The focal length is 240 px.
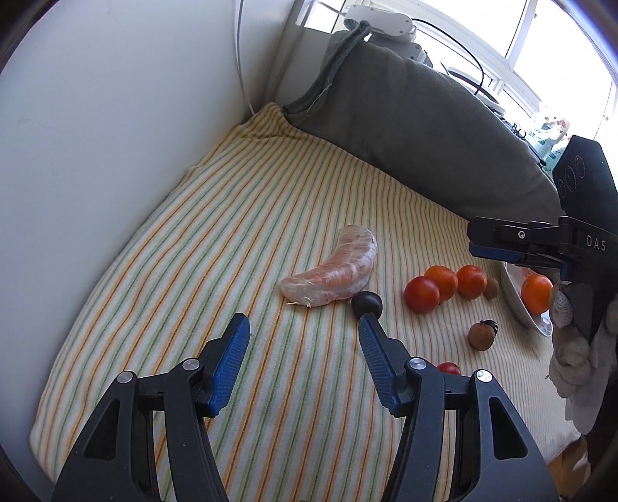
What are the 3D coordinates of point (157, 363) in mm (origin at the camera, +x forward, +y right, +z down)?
(100, -79, 58)

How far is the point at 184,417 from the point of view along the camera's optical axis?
1.91 inches

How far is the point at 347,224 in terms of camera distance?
0.234m

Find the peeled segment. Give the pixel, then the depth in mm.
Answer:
(331, 268), 163 mm

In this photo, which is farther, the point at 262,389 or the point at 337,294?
the point at 337,294

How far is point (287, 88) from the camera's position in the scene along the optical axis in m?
0.292

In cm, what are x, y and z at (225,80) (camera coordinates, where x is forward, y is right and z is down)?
(18.4, -8.1, -18.1)

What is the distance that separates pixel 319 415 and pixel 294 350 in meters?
0.042

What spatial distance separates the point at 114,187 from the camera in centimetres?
11.3

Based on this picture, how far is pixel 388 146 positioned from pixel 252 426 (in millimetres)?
367

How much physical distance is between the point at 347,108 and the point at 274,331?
0.308m

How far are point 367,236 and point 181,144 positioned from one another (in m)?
0.184

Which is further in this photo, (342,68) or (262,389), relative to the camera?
(342,68)

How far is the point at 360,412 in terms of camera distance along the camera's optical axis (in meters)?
0.115

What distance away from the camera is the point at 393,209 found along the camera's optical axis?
0.940 feet

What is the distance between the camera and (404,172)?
33.2cm

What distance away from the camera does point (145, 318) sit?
0.370 feet

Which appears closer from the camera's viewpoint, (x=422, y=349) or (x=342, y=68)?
(x=422, y=349)
